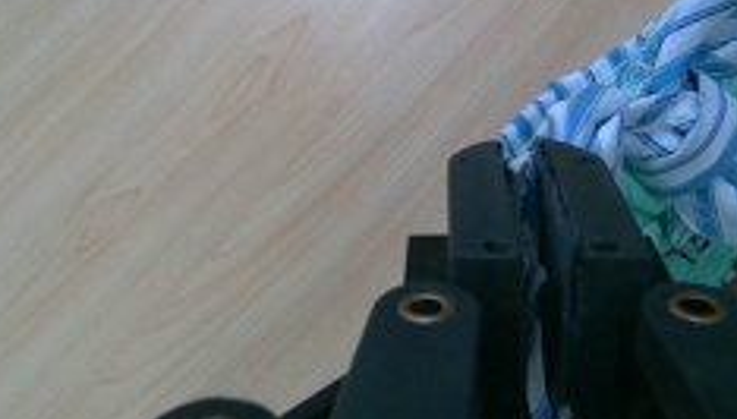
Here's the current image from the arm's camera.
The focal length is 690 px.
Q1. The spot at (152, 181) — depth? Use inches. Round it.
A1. 11 in

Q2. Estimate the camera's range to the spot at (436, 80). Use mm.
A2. 257 mm

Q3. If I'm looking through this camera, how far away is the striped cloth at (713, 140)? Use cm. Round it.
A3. 13 cm

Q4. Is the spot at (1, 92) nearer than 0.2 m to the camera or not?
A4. no

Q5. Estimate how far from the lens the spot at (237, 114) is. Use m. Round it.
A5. 0.28 m

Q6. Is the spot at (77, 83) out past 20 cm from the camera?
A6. yes

